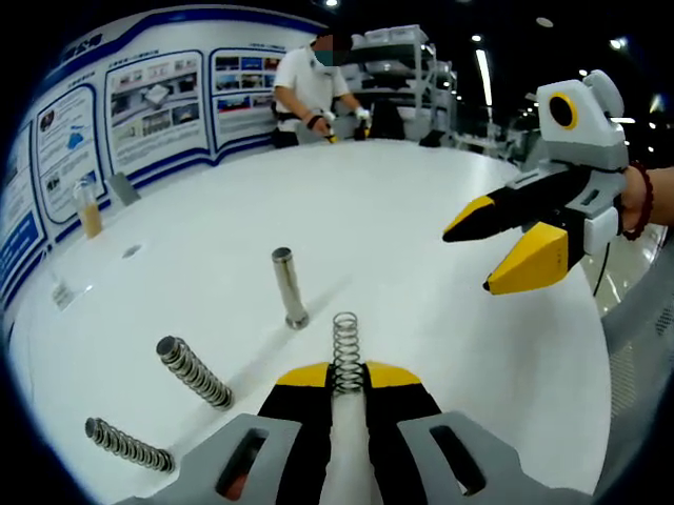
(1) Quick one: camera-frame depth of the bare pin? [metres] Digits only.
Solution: 0.128
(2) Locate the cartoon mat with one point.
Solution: not visible
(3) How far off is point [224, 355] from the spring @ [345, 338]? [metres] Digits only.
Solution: 0.084
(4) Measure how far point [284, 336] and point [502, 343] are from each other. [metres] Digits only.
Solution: 0.157
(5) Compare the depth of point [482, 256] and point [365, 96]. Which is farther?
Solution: point [365, 96]
